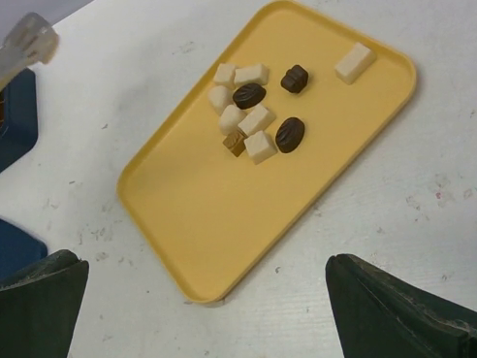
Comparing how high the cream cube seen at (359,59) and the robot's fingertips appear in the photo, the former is higher.
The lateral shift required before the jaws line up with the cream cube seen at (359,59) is 5.6 in to the right.
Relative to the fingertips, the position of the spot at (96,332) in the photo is lower.
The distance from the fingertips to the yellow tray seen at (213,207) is 11.8 in.
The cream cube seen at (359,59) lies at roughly 15.5 in from the camera.
